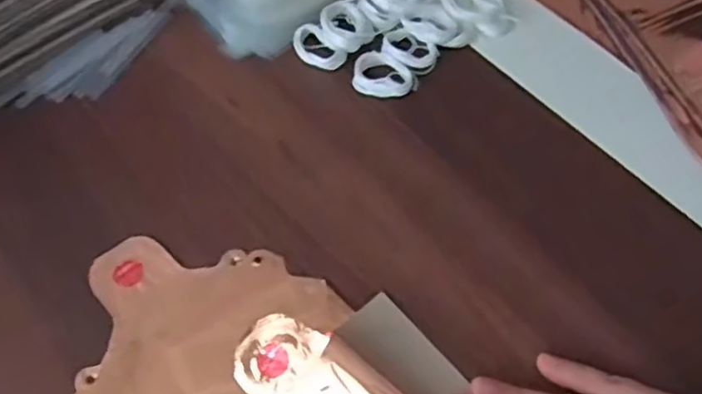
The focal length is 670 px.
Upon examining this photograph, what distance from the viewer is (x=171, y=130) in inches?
15.89

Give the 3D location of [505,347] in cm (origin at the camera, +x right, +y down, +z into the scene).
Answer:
(7.5, 7.3, 32.0)

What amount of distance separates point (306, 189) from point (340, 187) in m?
0.019

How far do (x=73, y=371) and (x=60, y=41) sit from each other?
21.7 centimetres

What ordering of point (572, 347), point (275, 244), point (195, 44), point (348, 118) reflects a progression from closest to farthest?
point (572, 347), point (275, 244), point (348, 118), point (195, 44)

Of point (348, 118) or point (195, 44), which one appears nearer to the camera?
point (348, 118)

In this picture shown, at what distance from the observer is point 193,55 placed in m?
0.433

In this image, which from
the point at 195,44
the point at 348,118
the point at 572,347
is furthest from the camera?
the point at 195,44

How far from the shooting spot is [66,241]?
0.363m

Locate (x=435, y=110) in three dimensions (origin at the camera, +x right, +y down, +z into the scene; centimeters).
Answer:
(5.0, -5.2, 39.5)

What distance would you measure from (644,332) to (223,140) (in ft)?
0.826

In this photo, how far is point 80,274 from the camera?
0.351m

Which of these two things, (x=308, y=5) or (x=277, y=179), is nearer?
(x=277, y=179)

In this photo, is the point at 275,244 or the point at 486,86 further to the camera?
the point at 486,86

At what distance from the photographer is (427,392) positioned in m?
0.308

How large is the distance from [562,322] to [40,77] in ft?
1.122

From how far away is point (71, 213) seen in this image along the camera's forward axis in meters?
0.373

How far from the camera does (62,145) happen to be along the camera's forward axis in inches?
15.82

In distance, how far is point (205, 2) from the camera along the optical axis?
1.420 ft

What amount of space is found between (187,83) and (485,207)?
20.1 cm

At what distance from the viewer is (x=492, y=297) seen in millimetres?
336

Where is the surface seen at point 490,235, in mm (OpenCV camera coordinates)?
(74, 21, 354)

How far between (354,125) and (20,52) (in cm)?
21.4
